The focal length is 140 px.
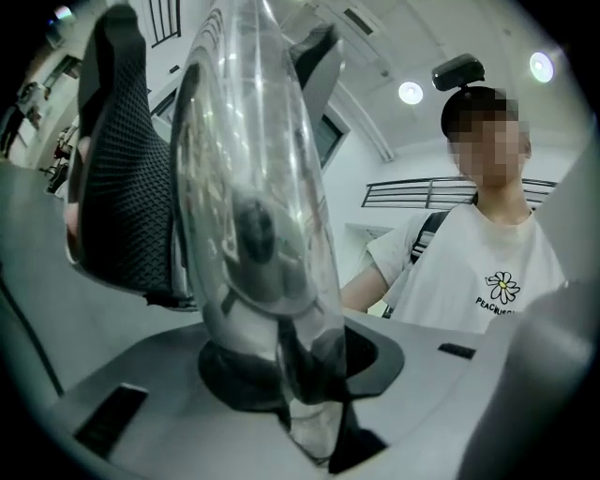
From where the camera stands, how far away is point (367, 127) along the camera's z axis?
3199mm

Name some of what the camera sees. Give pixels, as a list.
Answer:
- wand [254,188]

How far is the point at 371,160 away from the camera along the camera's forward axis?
377.2cm

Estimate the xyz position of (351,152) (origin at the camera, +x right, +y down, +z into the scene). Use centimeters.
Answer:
(142.6, -233.9, 336.3)

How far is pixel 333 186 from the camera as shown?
330.5cm

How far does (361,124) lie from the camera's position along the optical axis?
3.19m

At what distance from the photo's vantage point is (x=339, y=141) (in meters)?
3.38

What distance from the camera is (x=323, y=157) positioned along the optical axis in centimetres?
348.5

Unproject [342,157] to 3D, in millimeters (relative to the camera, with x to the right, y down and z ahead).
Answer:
(1138, -2078, 3272)

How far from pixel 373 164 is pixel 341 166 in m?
1.42

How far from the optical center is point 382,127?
3217 millimetres

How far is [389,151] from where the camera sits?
11.640ft
